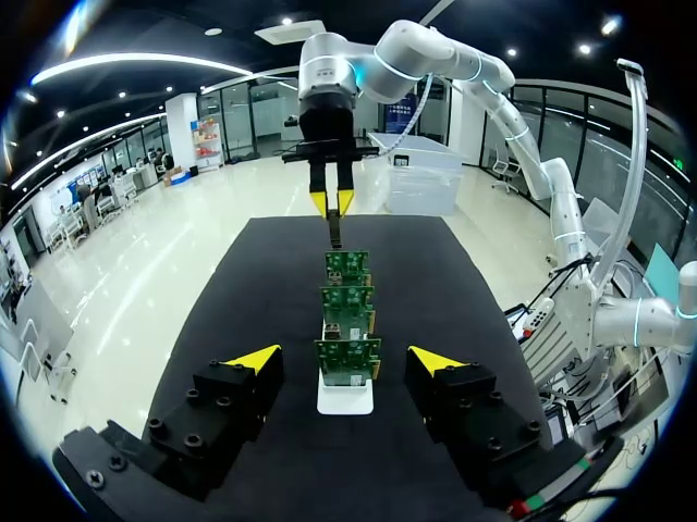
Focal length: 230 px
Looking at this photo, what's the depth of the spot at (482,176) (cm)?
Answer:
That's 435.5 cm.
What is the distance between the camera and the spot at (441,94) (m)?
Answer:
It's 4.052 m away.
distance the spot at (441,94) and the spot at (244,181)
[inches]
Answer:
About 192.6 in, straight-line.
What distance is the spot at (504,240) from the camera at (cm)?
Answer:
Maybe 217.0 cm.
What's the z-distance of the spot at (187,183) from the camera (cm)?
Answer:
I'd say 422.9 cm.
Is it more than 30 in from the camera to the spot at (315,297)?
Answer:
no
